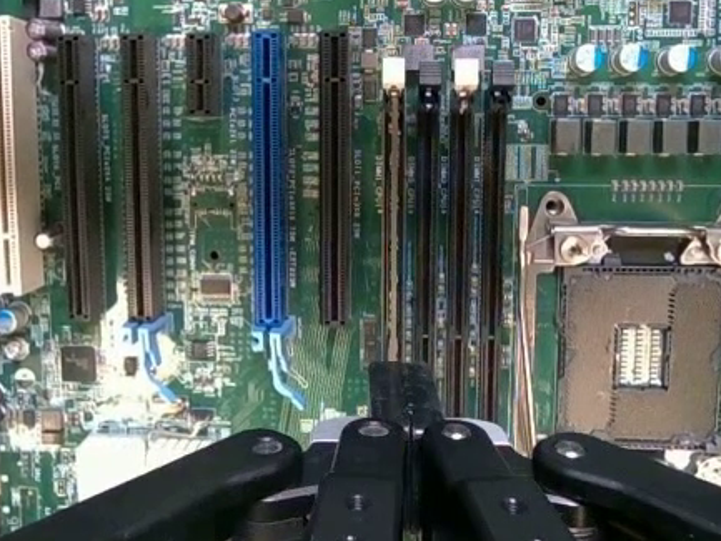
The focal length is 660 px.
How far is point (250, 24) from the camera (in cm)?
20.3
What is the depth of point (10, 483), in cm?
22.2
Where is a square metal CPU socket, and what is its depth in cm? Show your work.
Pixel: (641, 328)
Edge pixels: (641, 445), (644, 268)
Span in pixels = sqrt((644 - 641)^2 + (445 - 268)^2) = 177 px
Real span: about 5.6 cm
Distance from the camera = focal length * real span / span in pixels = 660 * 5.6 / 177 = 20.9 cm
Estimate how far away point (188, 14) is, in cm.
20.4
